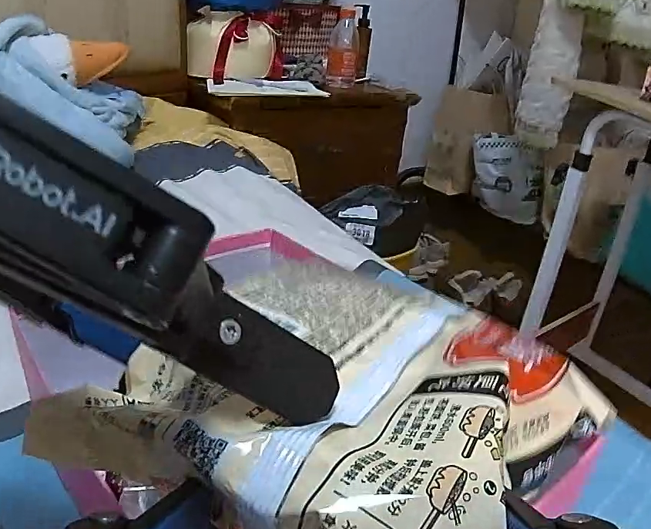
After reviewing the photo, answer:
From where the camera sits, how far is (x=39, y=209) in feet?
0.283

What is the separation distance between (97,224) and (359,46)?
120.9 cm

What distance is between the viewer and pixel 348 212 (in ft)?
3.685

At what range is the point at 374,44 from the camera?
155.0 centimetres

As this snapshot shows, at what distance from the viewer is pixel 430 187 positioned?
1.765 metres

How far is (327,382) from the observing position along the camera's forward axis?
122mm

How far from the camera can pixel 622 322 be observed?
52.82 inches

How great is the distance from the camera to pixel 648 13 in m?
1.101

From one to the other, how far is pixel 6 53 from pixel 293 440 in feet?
2.675

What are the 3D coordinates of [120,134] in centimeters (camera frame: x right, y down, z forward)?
(-31.0, -20.7, 82.8)

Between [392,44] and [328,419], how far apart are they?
1630 millimetres

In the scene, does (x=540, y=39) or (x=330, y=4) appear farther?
(x=330, y=4)

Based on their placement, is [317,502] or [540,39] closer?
[317,502]

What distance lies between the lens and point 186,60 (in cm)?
112.5

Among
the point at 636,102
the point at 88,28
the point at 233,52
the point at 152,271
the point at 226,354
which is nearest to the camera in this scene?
the point at 152,271

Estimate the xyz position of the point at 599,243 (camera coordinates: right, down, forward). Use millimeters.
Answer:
(678, -73, 1320)

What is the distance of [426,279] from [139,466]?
4.605 ft

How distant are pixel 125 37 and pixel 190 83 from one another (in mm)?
171

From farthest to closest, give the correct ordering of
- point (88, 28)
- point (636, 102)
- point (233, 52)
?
1. point (233, 52)
2. point (88, 28)
3. point (636, 102)

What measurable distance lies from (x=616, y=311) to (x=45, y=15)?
1.465 meters

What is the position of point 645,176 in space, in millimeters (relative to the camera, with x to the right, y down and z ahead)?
(640, -202, 1029)

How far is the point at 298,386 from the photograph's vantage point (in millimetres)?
120

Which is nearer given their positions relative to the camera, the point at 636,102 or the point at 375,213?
the point at 636,102
